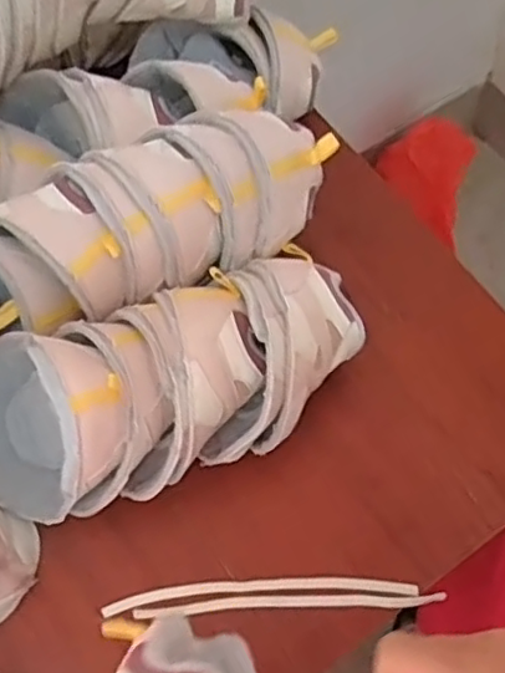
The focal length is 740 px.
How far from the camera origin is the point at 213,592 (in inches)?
18.73

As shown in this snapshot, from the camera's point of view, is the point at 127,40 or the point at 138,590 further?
the point at 127,40

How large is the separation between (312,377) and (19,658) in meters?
0.26

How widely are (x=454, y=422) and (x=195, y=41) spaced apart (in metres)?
0.37

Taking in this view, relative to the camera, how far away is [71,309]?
491 millimetres

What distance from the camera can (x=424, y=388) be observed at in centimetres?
54.1

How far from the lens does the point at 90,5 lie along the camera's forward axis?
55.3 cm

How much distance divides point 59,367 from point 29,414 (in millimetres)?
68

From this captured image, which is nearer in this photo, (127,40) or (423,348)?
(423,348)

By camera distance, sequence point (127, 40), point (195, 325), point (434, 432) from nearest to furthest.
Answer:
point (195, 325) < point (434, 432) < point (127, 40)

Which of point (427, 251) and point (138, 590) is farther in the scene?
point (427, 251)

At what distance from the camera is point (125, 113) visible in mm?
544

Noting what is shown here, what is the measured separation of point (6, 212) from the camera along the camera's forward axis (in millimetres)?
476

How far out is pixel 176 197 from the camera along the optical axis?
1.586 feet

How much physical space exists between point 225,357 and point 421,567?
0.632 feet

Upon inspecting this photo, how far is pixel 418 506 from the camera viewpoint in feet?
1.63

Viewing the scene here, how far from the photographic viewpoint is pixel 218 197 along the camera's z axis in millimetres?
490

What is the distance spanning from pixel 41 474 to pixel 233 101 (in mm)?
301

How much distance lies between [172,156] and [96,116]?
8.3 cm

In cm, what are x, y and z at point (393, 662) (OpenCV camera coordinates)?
(5.8, 13.4, 28.4)

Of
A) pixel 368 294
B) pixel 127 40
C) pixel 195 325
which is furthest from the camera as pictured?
pixel 127 40

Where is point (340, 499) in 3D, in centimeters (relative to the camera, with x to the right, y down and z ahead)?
(6.1, 11.4, 50.1)

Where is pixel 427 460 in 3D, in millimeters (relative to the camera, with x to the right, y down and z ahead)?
(125, 89, 512)
